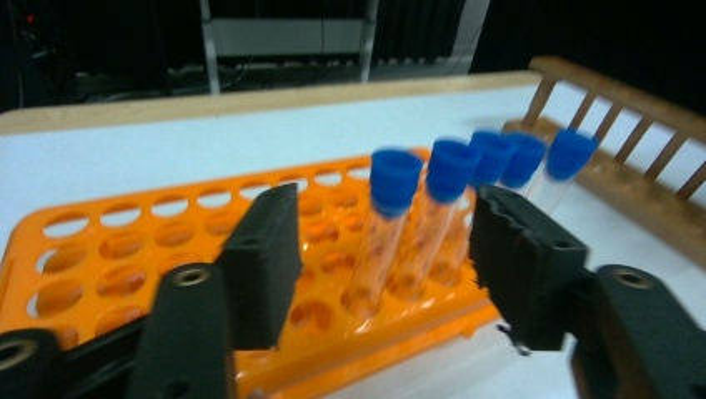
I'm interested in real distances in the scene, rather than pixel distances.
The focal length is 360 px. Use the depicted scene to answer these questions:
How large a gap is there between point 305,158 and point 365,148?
0.06 m

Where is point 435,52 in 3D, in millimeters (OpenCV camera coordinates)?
(588, -1062, 2582)

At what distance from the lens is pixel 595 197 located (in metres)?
0.33

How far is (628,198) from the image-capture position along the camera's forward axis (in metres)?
0.31

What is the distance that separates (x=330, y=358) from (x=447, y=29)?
275.2 centimetres

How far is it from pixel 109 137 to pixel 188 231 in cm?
20.5

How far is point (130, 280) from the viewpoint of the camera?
15.6 centimetres

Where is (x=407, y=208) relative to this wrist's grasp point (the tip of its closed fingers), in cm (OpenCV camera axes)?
(0.8, -0.5, 0.6)

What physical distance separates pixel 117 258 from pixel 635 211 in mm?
378

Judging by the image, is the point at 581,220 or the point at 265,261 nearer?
the point at 265,261

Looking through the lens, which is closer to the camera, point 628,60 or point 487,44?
point 628,60

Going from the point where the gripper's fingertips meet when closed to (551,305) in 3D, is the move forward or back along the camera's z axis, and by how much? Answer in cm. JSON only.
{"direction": "back", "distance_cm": 3.9}

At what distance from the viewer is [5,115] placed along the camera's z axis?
0.36 meters

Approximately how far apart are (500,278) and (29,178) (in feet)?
1.07

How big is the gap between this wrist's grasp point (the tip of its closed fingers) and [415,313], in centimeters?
6.1

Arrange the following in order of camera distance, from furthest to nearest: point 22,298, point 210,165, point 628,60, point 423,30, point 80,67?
1. point 423,30
2. point 80,67
3. point 628,60
4. point 210,165
5. point 22,298

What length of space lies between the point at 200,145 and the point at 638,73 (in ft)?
3.85

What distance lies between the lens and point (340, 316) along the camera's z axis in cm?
14.9

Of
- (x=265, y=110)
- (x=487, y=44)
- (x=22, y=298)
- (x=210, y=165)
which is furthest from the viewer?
(x=487, y=44)

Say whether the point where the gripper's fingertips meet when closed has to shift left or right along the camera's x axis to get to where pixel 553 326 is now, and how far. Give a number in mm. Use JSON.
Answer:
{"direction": "right", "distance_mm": 33}

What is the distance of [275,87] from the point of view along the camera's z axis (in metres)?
1.96

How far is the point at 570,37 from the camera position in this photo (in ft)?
3.77

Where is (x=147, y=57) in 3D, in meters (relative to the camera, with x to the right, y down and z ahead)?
(-0.828, -0.576, 1.443)

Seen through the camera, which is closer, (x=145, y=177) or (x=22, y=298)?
(x=22, y=298)

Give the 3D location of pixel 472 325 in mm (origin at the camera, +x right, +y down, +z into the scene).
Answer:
(61, 64, 185)

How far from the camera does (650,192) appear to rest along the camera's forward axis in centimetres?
32.4

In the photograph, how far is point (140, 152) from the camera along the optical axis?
1.001ft
